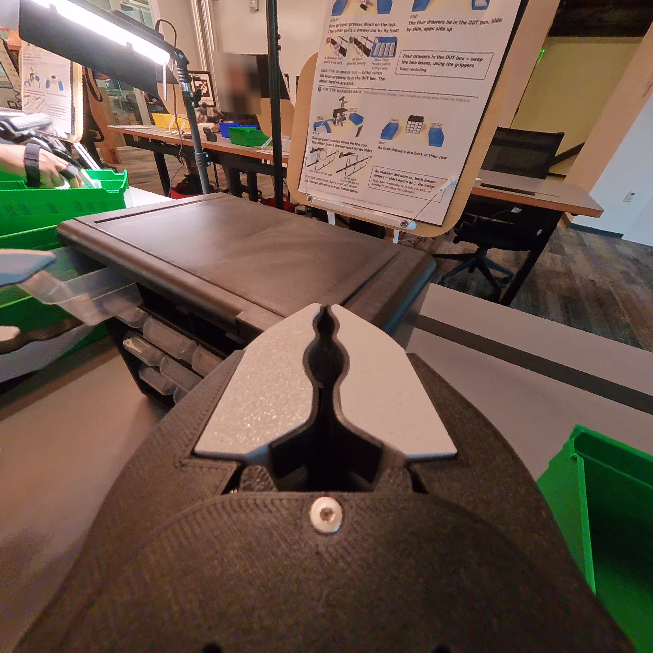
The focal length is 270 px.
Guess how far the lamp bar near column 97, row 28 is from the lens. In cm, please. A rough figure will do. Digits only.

57

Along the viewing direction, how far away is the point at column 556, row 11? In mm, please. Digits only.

4392

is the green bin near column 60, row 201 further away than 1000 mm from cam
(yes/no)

no

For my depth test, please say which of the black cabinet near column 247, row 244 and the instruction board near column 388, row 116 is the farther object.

instruction board

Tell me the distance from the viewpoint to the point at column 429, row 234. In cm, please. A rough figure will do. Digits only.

46

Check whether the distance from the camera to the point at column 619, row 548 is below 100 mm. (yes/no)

no

